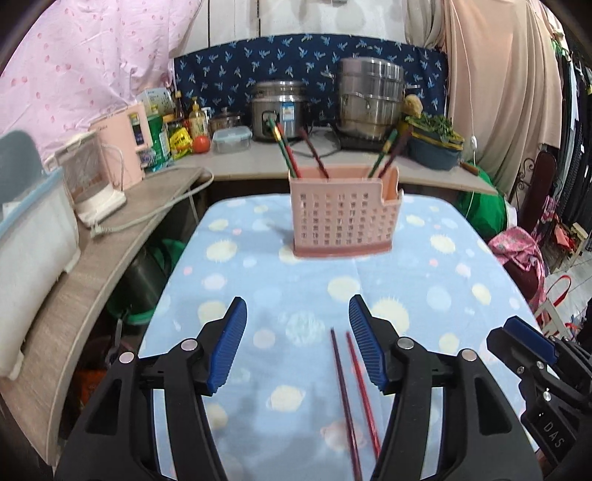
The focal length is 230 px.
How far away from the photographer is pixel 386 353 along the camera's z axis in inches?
2.75

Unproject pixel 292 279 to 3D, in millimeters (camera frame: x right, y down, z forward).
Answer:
(-6, 64, 362)

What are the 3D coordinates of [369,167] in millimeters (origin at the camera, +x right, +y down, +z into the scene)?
(125, -125, 363)

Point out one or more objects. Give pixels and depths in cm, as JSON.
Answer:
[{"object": "pink perforated utensil holder", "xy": [342, 218], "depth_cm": 35.2}, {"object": "blue spotted tablecloth", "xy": [425, 266], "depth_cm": 36.7}]

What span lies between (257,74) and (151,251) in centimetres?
94.6

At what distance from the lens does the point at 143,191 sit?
0.509 m

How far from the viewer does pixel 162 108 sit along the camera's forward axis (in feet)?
2.796

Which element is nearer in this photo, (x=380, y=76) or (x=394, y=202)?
(x=394, y=202)

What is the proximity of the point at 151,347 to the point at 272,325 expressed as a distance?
18.9 centimetres

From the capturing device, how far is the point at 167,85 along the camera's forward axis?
0.874 meters

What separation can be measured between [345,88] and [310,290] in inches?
28.75

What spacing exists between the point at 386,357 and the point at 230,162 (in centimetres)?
74.8

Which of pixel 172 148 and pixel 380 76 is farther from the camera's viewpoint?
pixel 172 148

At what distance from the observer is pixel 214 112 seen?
1.051 meters

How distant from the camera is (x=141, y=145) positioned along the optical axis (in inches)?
21.32

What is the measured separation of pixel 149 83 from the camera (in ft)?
2.382

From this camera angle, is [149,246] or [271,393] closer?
[271,393]

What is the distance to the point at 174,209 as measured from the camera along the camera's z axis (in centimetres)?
66.0
